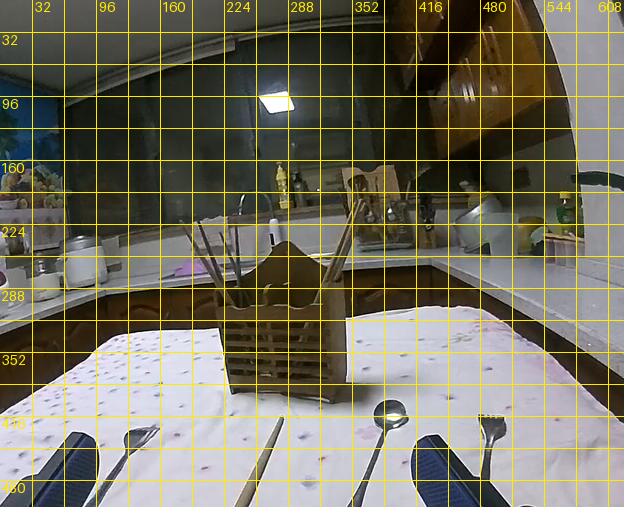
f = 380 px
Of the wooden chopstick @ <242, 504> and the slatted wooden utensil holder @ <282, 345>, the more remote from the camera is the slatted wooden utensil holder.
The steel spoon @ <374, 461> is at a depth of 0.29 m.
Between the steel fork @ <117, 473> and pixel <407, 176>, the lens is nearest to the steel fork @ <117, 473>.
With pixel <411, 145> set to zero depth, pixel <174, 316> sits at -0.57 m.
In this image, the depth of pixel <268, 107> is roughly 2.18 m.
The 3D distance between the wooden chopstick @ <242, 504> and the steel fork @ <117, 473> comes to 0.13 m.
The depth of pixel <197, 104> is 2.22 m.
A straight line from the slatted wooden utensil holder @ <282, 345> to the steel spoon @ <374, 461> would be 0.18 m long.
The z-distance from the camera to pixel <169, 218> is 2.24 m.
